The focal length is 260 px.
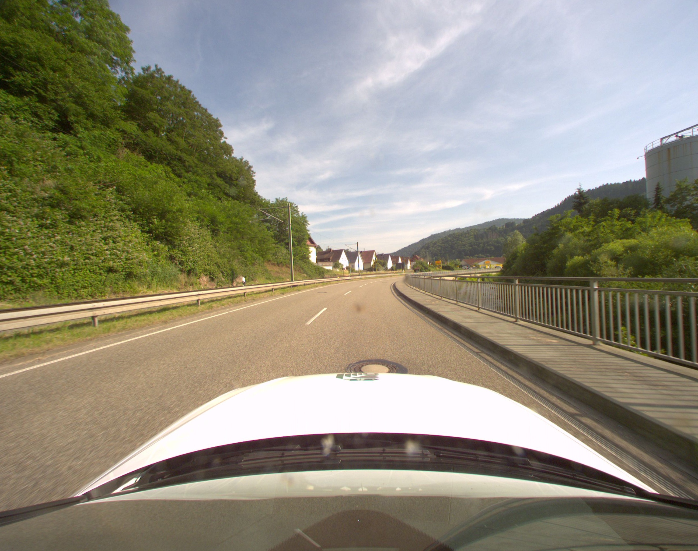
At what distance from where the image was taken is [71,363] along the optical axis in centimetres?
445

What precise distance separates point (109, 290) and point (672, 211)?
5351cm

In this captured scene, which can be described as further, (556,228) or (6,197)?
(556,228)

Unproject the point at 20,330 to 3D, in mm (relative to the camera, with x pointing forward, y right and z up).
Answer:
(5800, -7416, -1236)

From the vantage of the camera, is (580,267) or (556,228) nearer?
(580,267)

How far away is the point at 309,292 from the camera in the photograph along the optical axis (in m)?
21.7

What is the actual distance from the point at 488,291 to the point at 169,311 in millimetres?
10635

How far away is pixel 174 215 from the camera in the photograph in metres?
20.2

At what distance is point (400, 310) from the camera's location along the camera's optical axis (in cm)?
1109

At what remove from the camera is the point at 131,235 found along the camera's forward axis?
1690cm

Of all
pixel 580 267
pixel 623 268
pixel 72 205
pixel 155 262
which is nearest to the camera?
pixel 72 205

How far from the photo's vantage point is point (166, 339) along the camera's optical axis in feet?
20.0

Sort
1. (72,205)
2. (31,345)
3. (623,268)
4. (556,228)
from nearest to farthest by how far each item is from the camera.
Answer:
(31,345)
(72,205)
(623,268)
(556,228)

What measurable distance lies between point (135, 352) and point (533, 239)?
5109 cm

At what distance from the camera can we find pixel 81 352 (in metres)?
5.14

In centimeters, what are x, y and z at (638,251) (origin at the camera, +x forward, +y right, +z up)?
(2066, 2251, 172)

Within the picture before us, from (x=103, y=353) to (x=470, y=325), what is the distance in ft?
26.5

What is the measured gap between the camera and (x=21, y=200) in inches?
477

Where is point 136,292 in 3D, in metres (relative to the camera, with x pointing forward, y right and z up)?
(16.26, -13.55, -1.12)

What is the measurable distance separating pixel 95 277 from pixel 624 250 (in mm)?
39975

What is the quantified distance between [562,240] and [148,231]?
45018mm

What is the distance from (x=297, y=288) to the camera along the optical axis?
23252 millimetres

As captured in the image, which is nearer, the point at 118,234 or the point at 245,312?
the point at 245,312
